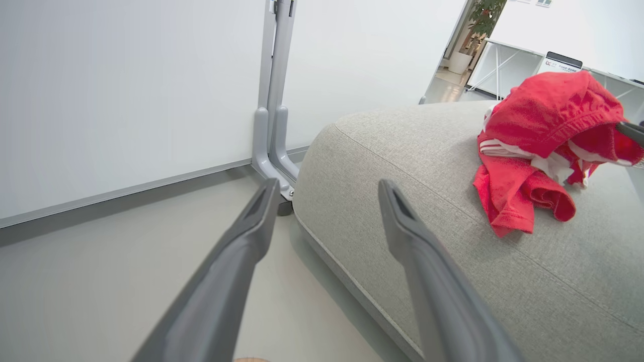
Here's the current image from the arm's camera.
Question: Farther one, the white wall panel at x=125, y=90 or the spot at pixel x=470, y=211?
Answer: the white wall panel at x=125, y=90

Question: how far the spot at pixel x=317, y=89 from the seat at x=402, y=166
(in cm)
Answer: 49.6 cm

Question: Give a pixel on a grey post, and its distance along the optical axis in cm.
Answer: x=274, y=101, 68.1 cm

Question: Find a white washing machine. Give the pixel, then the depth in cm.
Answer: not in this picture

